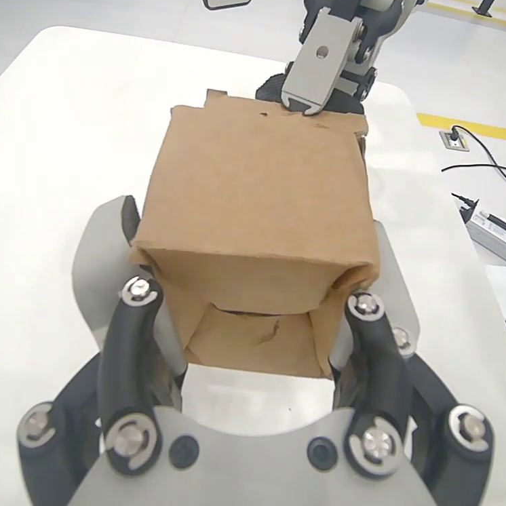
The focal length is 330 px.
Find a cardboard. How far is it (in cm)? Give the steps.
Location: (256, 234)
Opposite edges: (142, 216), (378, 256)
Size in the image = sqrt((378 - 142)^2 + (256 - 216)^2) = 239 px
Actual size ≈ 7.0 cm
Depth = focal length * actual size / size in the image = 330 * 7.0 / 239 = 9.7 cm
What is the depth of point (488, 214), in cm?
117.0
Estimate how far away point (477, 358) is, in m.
0.292
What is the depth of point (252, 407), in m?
0.235
